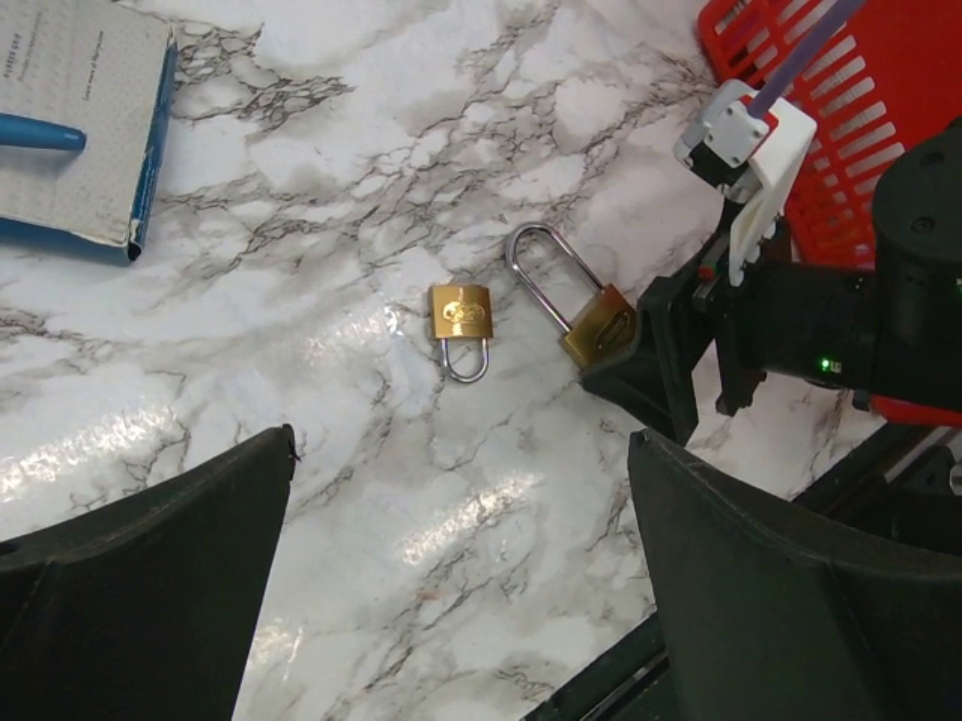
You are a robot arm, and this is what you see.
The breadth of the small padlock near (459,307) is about 3.5 cm.
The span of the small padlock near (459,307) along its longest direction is 5.6 cm.
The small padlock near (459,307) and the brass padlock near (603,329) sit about 10.0 cm from each other.
